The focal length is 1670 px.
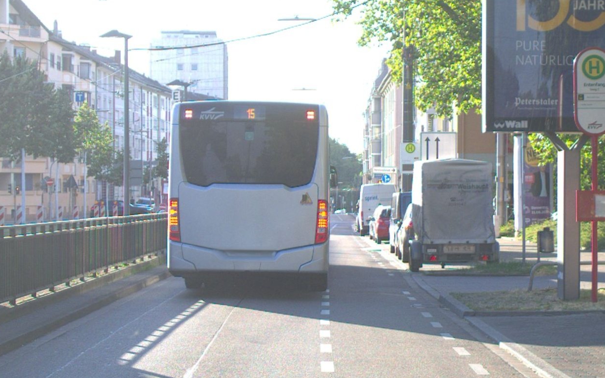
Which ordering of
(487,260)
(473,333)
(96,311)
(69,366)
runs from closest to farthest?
(69,366)
(473,333)
(96,311)
(487,260)

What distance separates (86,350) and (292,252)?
886 centimetres

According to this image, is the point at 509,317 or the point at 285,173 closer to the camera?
the point at 509,317

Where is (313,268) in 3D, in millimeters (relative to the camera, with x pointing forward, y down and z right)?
(25424, 1211, 171)

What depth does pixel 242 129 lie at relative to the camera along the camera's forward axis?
25537 mm

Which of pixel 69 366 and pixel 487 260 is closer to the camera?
pixel 69 366

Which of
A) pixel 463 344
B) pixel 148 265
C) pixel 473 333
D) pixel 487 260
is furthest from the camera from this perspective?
pixel 487 260

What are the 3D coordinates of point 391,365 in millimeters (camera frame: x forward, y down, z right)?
(15869, 1666, 840)

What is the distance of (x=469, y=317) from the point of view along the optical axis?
23.1 metres

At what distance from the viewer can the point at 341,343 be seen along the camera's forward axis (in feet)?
60.1

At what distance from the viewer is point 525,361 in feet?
54.5

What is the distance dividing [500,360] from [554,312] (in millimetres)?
5845

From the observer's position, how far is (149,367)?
15.3m

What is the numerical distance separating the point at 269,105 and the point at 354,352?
8884 millimetres

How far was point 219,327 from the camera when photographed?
65.7 feet

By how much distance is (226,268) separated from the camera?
83.6 ft

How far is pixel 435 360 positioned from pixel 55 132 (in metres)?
63.9

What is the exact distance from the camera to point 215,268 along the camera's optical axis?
25482mm

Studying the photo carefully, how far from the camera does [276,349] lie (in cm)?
1737

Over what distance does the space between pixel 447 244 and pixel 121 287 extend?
12266 millimetres

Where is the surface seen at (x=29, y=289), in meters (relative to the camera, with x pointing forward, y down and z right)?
(19.74, 1.18, -3.23)

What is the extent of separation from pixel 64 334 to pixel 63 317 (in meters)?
1.23

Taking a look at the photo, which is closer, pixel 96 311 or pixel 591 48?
pixel 96 311
